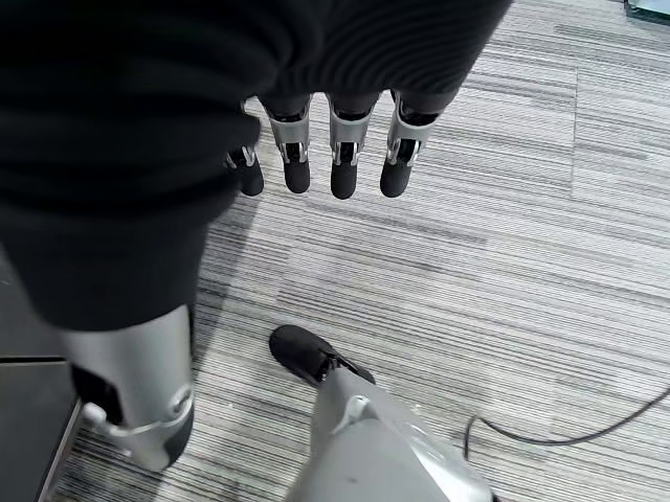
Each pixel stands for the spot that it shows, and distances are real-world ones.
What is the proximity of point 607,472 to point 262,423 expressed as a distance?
1.760 ft

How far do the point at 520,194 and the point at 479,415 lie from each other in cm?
41.1

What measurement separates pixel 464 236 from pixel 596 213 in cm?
24.8

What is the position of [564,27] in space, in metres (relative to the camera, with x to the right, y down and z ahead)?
(0.554, -0.541, 0.742)

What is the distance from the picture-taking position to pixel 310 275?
607mm

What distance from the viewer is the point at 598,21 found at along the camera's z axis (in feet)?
2.438

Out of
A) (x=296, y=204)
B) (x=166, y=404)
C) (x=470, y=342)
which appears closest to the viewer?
(x=166, y=404)

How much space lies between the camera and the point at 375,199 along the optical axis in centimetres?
64.5

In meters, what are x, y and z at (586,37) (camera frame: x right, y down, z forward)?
(0.597, -0.514, 0.732)

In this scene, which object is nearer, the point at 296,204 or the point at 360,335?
the point at 360,335

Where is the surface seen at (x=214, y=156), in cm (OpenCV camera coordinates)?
(-2.0, -2.1, 6.2)

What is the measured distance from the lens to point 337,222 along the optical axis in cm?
63.5

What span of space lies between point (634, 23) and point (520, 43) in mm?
283

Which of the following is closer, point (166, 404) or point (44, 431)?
point (166, 404)

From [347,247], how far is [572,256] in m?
0.401

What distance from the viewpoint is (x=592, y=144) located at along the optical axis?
2.150 feet

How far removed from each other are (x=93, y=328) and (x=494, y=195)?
0.700 meters

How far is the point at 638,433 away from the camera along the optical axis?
508 mm

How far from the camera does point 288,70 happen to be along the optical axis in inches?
2.67

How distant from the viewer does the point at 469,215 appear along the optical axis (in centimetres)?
62.5

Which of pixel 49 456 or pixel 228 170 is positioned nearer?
pixel 228 170

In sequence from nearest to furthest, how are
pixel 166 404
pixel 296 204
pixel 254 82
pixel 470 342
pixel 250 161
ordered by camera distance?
pixel 254 82, pixel 166 404, pixel 250 161, pixel 470 342, pixel 296 204

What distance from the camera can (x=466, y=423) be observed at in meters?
0.526
